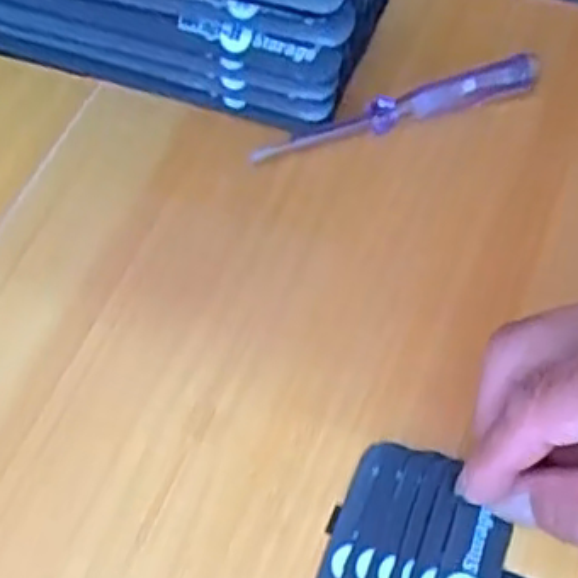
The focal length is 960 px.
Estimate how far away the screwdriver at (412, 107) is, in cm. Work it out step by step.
Edge pixels: (252, 158), (538, 68)
Real span across the view ≈ 12.0 cm
Span in pixels = √((538 − 252)² + (158 − 68)²) = 300 px
Distance from the camera = focal length × real span / span in pixels = 960 × 12.0 / 300 = 38.4 cm
